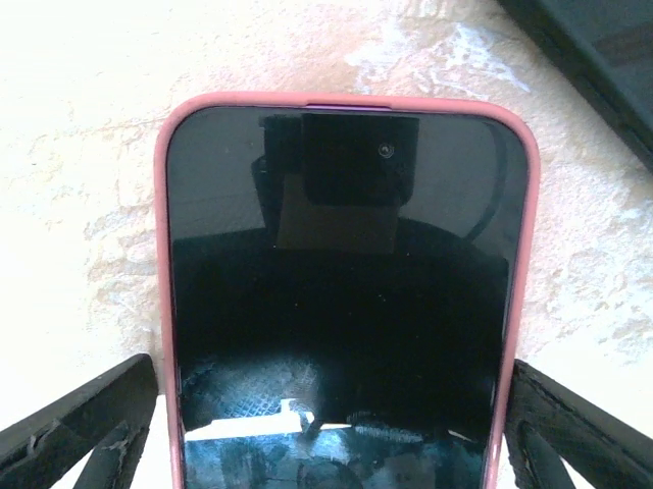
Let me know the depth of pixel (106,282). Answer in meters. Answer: Approximately 0.093 m.
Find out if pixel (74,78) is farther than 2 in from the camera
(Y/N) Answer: Y.
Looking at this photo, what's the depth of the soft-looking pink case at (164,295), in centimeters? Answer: I'd say 8.1 cm.
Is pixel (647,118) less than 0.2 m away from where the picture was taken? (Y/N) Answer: Y.
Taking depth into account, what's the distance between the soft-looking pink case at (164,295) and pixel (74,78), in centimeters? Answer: 4.9 cm
